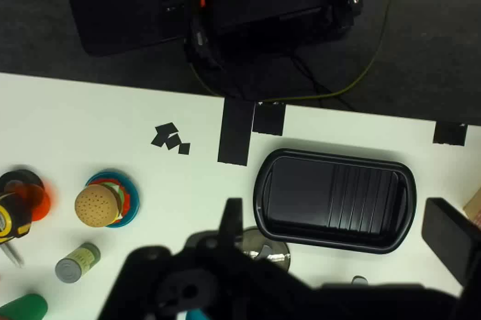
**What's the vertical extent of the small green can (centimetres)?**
Its top is 6.1 cm up.

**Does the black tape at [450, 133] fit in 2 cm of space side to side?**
nope

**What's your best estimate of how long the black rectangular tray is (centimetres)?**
Around 25.6 cm, longest side.

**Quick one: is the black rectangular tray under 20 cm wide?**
yep

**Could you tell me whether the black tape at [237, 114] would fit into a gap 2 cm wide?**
nope

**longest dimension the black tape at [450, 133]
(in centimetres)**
About 5.0 cm, I think.

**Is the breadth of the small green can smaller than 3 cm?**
nope

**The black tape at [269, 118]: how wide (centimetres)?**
Around 4.8 cm, I'd say.

